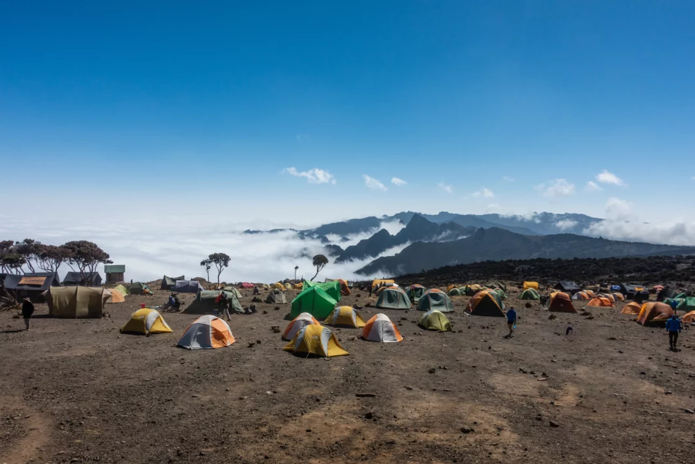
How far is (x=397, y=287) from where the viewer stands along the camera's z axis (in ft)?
111

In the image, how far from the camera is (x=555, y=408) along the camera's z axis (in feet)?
35.2

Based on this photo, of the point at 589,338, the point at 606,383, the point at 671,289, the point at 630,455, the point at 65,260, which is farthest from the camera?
the point at 65,260

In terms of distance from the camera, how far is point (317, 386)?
1214cm

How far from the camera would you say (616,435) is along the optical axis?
912cm

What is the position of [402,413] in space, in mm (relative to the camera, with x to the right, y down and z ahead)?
(1420, 4679, 10250)

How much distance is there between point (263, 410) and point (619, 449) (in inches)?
321

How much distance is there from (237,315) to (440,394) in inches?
670

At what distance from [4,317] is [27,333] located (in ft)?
21.2

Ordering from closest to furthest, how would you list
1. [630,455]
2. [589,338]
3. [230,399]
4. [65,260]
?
[630,455] → [230,399] → [589,338] → [65,260]

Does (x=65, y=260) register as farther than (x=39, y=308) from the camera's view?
Yes

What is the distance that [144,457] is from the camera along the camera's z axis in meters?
7.78

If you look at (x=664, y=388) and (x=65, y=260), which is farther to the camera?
(x=65, y=260)

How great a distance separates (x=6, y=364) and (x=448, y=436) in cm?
1443

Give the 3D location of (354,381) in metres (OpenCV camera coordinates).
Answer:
(0.24, 4.74, 12.59)

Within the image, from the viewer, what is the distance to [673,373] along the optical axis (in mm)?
14156

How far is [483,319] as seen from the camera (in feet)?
85.5

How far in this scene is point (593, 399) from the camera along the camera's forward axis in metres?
11.5

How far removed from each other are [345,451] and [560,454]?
4.44 m

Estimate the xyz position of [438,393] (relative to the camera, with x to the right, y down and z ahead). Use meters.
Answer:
(2.71, 4.81, 11.86)

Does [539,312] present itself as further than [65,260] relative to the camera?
No

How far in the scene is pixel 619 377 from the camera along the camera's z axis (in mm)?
13695

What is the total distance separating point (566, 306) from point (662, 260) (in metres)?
61.9
